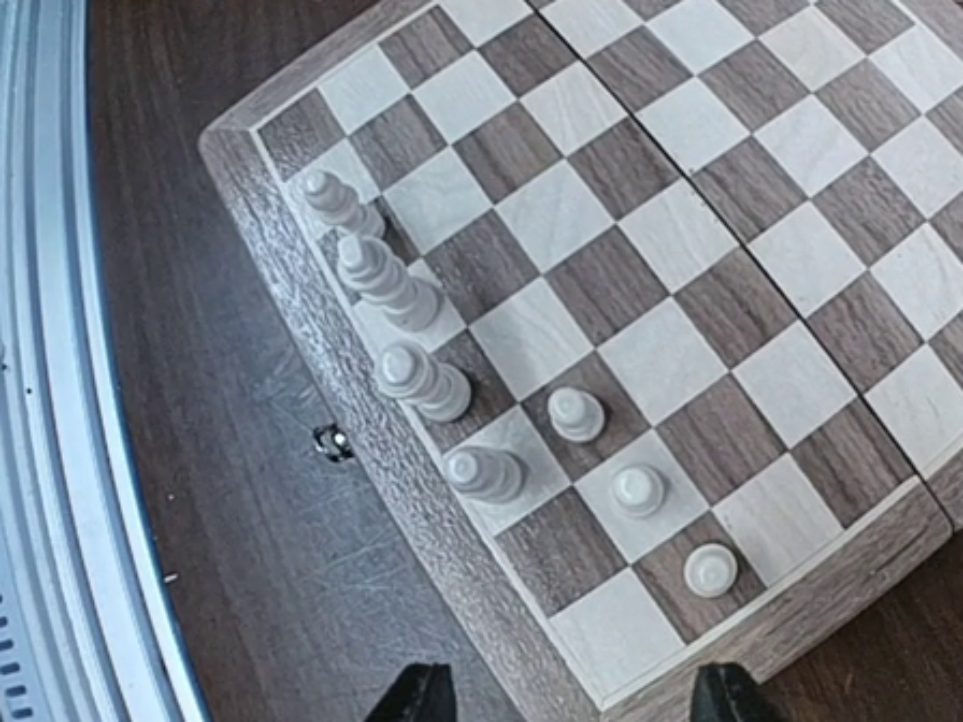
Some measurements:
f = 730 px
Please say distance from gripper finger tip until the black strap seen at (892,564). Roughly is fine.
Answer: can't see any black strap
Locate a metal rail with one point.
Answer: (35,445)
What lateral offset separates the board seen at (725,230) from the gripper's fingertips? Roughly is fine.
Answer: right by 2 in
